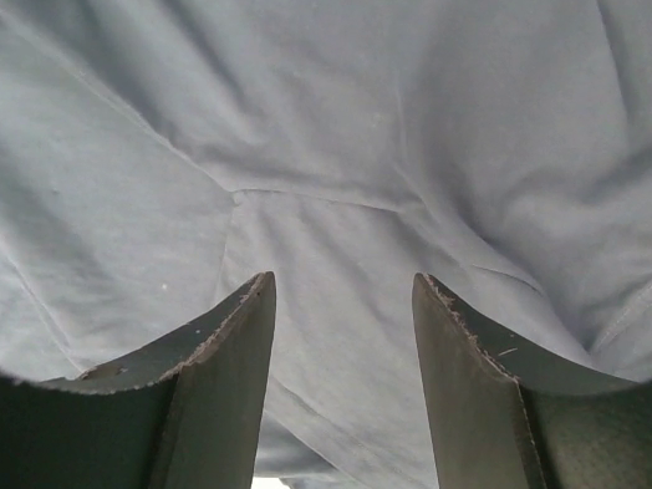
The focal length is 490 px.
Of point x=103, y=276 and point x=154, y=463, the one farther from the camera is point x=103, y=276.
